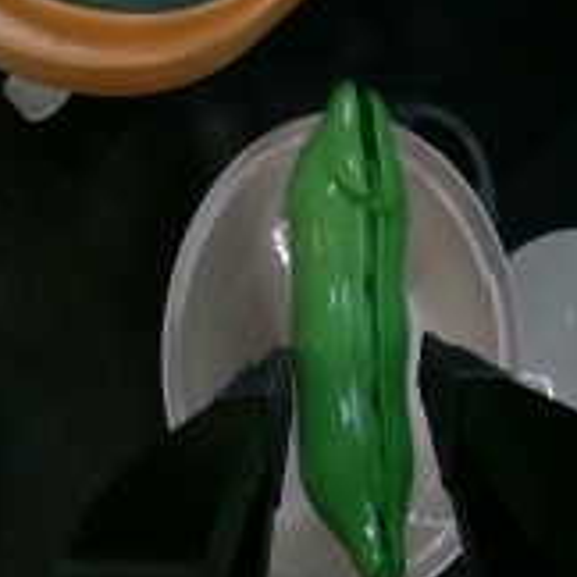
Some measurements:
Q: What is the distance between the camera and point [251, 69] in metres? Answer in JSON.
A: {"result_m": 0.229}
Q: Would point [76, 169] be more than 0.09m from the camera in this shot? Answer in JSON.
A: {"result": true}
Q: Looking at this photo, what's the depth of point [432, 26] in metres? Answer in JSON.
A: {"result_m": 0.239}
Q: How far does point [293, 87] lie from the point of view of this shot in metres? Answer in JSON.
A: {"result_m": 0.230}
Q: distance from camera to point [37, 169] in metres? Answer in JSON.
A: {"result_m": 0.217}
